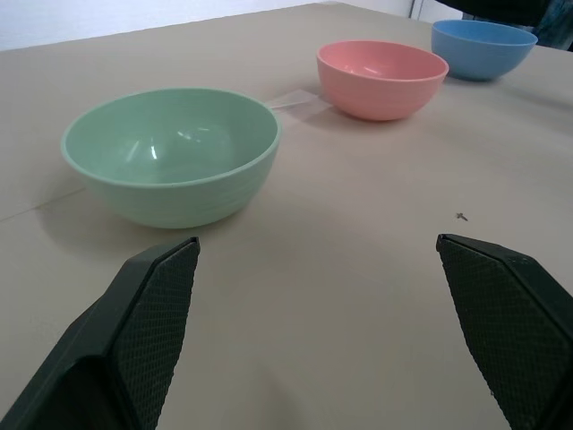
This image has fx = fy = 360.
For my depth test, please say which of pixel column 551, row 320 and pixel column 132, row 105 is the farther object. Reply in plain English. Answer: I think pixel column 132, row 105.
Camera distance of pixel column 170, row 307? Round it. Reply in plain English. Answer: 0.08 meters or so.
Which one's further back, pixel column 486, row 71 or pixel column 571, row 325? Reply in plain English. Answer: Pixel column 486, row 71 is further.
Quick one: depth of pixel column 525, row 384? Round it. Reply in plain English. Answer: I'd estimate 0.07 meters.
